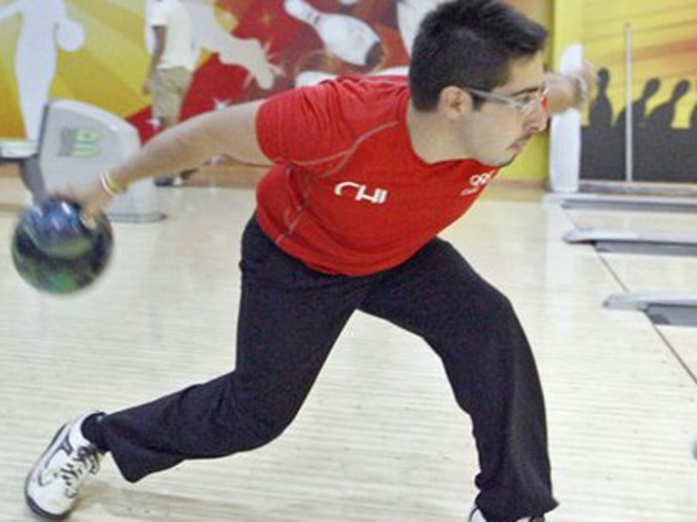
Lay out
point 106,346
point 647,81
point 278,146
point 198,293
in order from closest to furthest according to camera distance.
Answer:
point 278,146 < point 106,346 < point 198,293 < point 647,81

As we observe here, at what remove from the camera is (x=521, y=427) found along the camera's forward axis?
5.21 ft

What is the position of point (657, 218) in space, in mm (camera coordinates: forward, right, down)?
(5402, 1858, -258)

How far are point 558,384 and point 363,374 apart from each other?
0.56 m

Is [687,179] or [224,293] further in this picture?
[687,179]

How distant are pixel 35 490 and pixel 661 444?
144 cm

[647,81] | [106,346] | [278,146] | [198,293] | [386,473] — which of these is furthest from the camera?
[647,81]

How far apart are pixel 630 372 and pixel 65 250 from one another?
1.75 m

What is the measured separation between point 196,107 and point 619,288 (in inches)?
163

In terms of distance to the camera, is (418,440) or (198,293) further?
(198,293)

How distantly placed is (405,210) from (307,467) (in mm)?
778

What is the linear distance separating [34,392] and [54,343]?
1.51ft

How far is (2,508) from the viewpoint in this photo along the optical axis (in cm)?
180

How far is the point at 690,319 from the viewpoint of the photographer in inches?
128

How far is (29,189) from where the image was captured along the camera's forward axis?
5.04m

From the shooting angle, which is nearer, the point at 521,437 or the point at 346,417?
the point at 521,437

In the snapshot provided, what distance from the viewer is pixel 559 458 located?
209 cm

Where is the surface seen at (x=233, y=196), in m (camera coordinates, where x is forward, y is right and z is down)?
(6.01, -0.77, -0.43)

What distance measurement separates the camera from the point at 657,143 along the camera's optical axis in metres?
6.49

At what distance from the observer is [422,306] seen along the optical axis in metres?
1.63

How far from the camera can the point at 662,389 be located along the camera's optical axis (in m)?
2.55

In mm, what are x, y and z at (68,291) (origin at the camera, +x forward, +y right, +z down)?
(1744, -545, 60)

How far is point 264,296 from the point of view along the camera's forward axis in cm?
162
